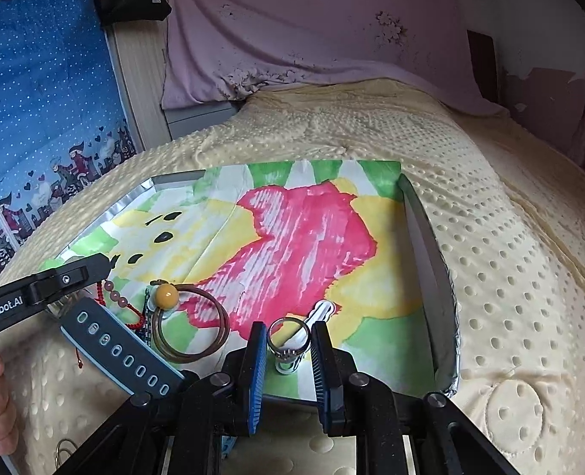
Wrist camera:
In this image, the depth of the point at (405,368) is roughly 12.3 cm.
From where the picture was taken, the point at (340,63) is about 103.5 cm away.
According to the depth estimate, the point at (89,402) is 10.8 cm from the camera.
